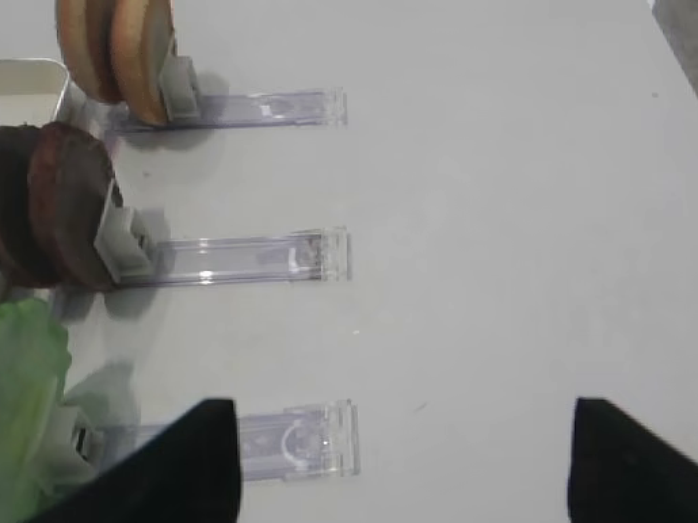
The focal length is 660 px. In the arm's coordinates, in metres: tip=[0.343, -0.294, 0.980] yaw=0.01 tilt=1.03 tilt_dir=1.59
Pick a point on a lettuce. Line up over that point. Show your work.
Lettuce: at (10, 408)
Spot straight below the gripper: below the image
Error right in the image ≈ -0.166 m
Error up in the image ≈ 0.081 m
Image right, in the arm's axes = (cos(yaw), sin(yaw)) = (cos(0.01), sin(0.01)) = (1.000, 0.010)
Image up, in the arm's axes = (-sin(yaw), cos(yaw)) = (-0.010, 1.000)
Move = error right * image right + error up * image up = -0.166 * (1.000, 0.010) + 0.081 * (-0.010, 1.000) = (-0.167, 0.079) m
New position = tip + move = (0.343, -0.294) + (-0.167, 0.079) = (0.176, -0.215) m
Distance to move = sqrt((-0.167)^2 + 0.079^2) = 0.185 m
Already lined up (within 0.02 m)? 0.185 >= 0.02, so no
